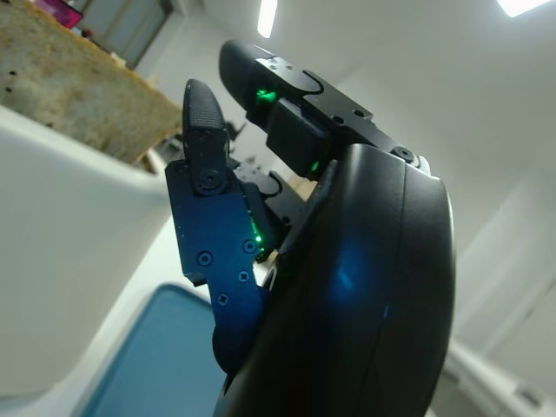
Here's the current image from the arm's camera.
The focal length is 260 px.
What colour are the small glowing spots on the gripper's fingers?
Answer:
The small glowing spots are green.
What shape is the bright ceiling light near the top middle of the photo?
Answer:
A long, narrow strip
Tell me: pixel (466, 339) or the bread seen at (78, 95), which is nearer the camera?
Answer:
The bread seen at (78, 95).
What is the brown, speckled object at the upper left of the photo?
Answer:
A slice of bread
Tell me the distance from the viewpoint to the spot seen at (62, 261).
Answer:
0.128 metres.
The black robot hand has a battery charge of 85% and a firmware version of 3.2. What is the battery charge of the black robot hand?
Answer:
The battery charge of the black robot hand is 85%.
